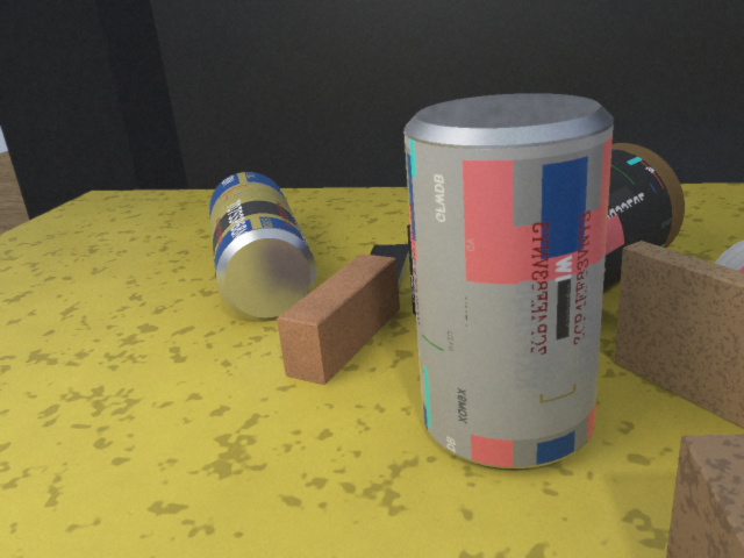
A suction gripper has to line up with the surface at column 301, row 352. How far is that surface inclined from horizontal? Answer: 90°
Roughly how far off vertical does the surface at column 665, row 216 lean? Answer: 7°
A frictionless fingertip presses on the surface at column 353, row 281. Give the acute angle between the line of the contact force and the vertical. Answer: 1°
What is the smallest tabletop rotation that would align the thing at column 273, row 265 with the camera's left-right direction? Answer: 76°
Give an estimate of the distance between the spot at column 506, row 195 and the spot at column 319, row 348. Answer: 0.13 m
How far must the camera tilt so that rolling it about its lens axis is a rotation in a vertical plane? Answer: 24°
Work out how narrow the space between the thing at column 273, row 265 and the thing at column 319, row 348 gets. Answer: 0.02 m
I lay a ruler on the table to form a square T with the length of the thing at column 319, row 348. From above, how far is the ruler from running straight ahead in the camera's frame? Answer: 62°
